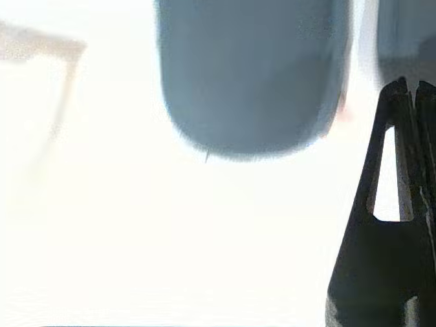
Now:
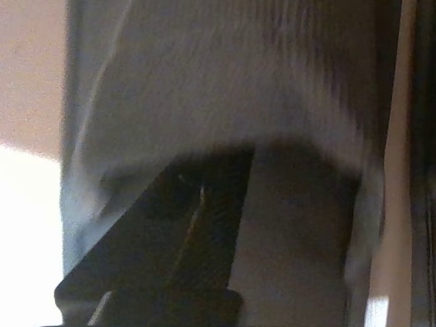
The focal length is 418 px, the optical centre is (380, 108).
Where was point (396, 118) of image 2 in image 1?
out of view
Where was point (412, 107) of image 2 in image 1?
out of view
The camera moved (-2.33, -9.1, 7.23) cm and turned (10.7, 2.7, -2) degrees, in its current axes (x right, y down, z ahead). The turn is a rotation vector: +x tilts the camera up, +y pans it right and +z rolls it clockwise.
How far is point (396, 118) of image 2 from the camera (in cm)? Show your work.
Match in image 1: out of view, so can't triangulate
Estimated depth ≈ 13.6 cm
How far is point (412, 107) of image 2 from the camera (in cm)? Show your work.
Match in image 1: out of view, so can't triangulate
Estimated depth ≈ 13.5 cm
